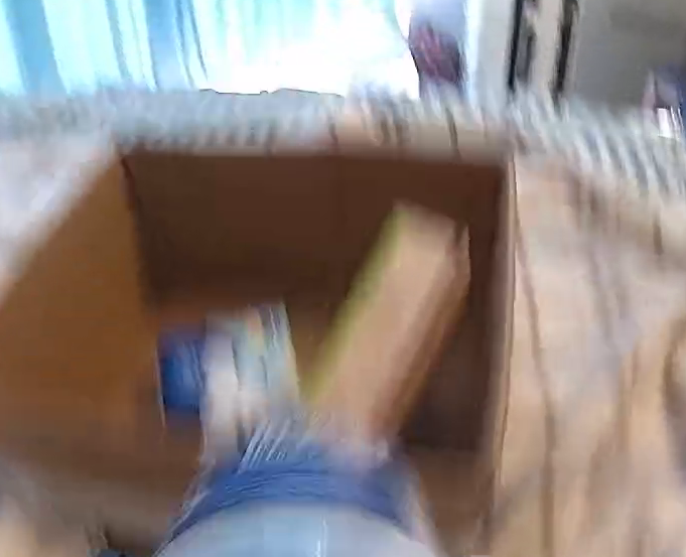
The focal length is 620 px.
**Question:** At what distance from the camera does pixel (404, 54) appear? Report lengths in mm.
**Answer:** 1972

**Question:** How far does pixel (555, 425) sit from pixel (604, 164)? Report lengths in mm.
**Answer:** 300

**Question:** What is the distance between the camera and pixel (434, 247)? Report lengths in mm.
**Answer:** 243

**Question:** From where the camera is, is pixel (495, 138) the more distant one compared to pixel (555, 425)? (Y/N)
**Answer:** Y

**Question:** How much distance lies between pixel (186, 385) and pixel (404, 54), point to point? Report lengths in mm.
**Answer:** 1870

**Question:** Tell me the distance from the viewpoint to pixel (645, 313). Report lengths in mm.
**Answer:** 341

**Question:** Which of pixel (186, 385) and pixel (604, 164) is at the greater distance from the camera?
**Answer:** pixel (604, 164)

